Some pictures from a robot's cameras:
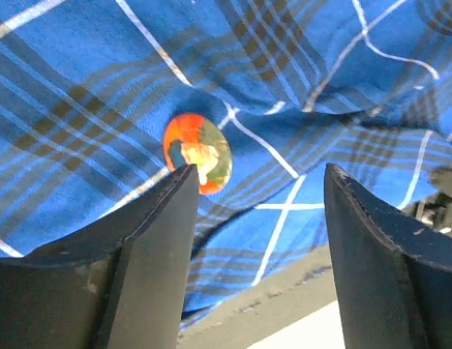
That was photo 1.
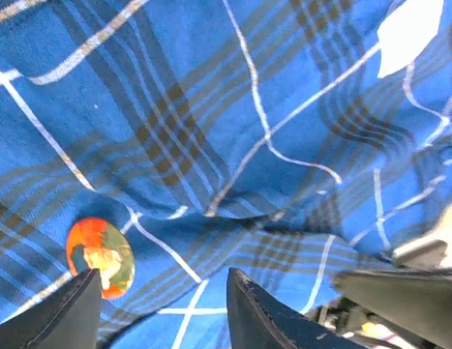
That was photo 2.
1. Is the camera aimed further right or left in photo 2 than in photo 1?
right
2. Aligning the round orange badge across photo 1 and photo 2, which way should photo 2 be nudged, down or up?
up
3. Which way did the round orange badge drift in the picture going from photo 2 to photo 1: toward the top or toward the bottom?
toward the top
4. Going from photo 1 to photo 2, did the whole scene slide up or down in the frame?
down
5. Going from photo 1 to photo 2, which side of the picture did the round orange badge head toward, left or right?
left
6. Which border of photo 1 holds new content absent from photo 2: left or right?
left
